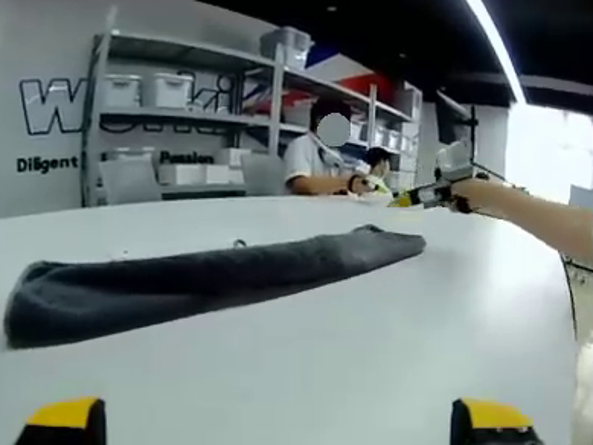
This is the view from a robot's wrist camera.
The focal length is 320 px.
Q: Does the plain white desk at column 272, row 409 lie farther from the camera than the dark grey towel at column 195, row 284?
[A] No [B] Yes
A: A
